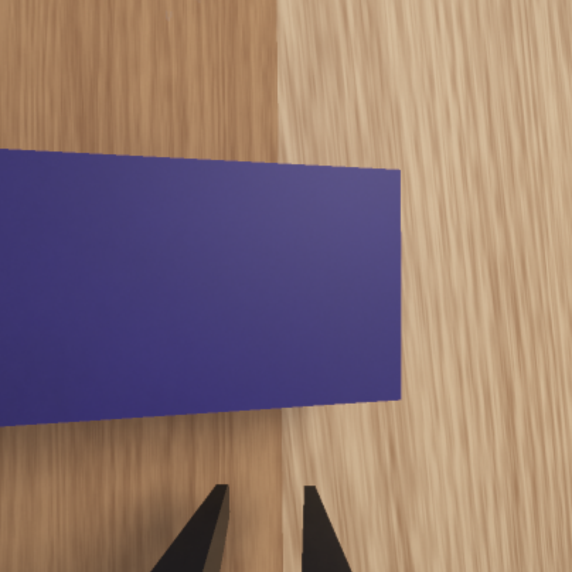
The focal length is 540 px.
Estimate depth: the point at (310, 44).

approximately 6.4 inches

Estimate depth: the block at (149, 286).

approximately 4.4 inches

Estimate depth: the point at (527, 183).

approximately 7.1 inches

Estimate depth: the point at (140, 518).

approximately 6.1 inches

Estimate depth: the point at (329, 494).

approximately 6.6 inches

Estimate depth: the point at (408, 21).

approximately 6.7 inches

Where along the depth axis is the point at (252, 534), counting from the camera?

approximately 6.4 inches

